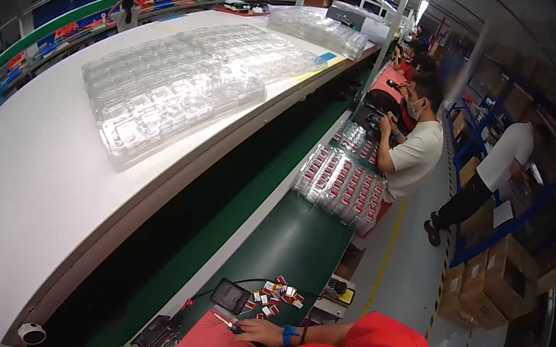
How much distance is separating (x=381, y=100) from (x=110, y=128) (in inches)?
70.03

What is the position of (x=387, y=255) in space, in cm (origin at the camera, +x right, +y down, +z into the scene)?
(95.6, 70.3, 165.3)

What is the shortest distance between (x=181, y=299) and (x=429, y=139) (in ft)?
4.056

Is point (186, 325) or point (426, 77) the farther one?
point (426, 77)

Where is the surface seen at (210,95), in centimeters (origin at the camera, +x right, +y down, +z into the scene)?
(-9.8, -11.6, 30.3)

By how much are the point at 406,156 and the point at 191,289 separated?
1.047 meters

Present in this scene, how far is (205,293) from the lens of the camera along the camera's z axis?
0.536 m

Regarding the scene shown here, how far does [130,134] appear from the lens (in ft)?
0.751

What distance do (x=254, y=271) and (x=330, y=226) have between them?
1.088 ft

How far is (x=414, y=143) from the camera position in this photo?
95.9 cm

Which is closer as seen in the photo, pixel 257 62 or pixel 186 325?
pixel 257 62

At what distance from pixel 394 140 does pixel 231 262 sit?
1281 mm

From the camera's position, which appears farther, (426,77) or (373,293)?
(373,293)

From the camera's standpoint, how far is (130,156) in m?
0.221

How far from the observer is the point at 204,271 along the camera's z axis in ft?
1.896

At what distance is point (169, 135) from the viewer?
0.822 feet

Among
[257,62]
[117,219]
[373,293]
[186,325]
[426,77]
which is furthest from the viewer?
[373,293]

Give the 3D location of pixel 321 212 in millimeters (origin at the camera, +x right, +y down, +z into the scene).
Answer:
(165, 147, 824)

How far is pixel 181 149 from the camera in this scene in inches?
9.93

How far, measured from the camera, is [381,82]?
1.862 metres

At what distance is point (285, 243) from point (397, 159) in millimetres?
676

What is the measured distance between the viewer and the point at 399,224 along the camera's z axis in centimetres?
193.1

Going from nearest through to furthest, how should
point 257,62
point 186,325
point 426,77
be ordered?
point 257,62, point 186,325, point 426,77
